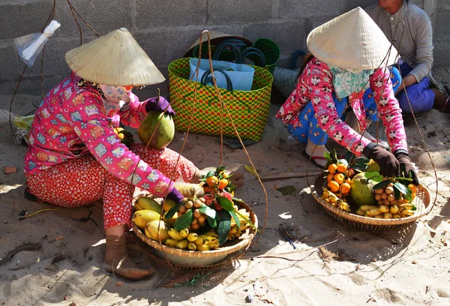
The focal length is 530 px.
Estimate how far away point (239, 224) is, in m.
2.850
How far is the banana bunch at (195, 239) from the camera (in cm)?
269.1
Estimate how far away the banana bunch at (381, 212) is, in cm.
318.0
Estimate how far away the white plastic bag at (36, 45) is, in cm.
333.4
